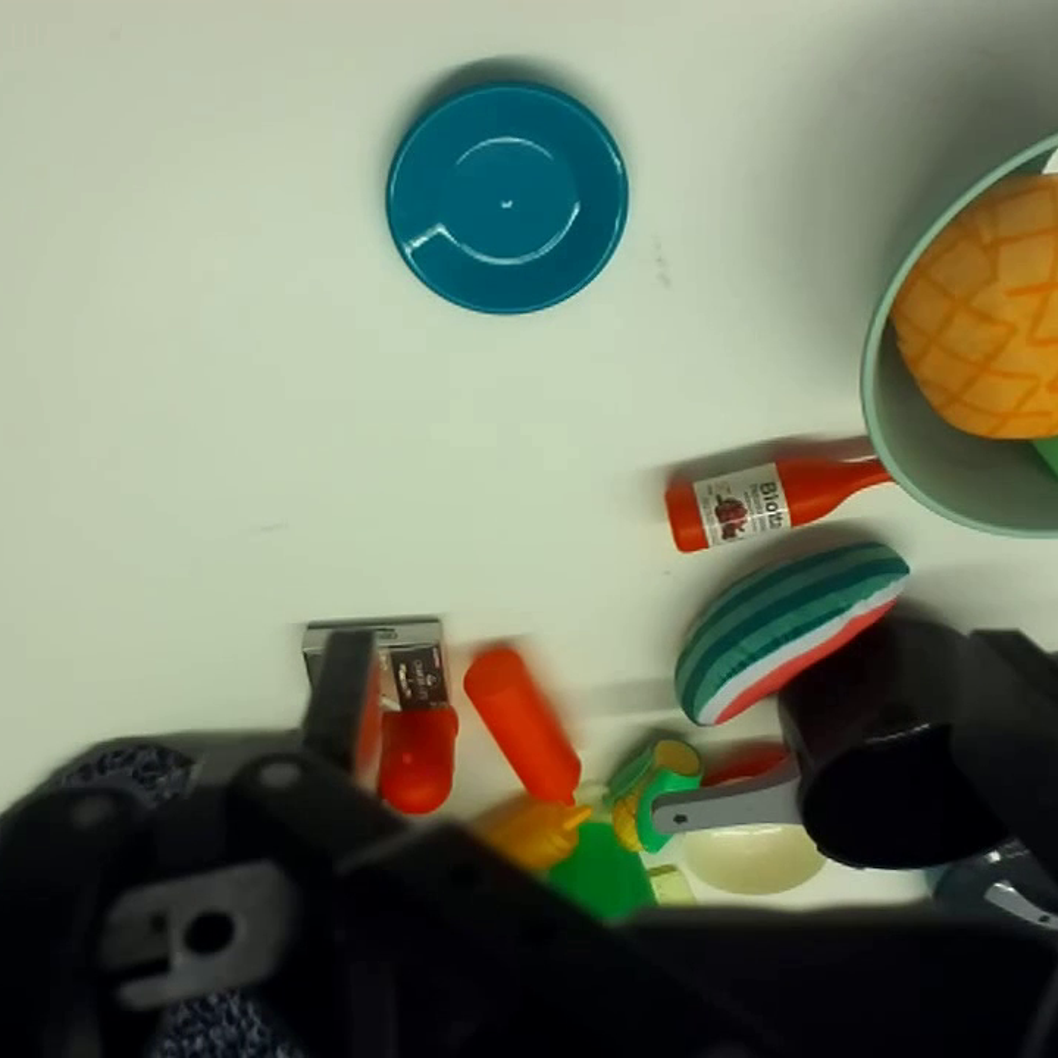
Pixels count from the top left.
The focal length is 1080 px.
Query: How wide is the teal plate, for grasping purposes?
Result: 100 mm.
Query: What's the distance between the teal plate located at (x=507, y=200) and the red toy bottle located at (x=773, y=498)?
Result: 180 mm.
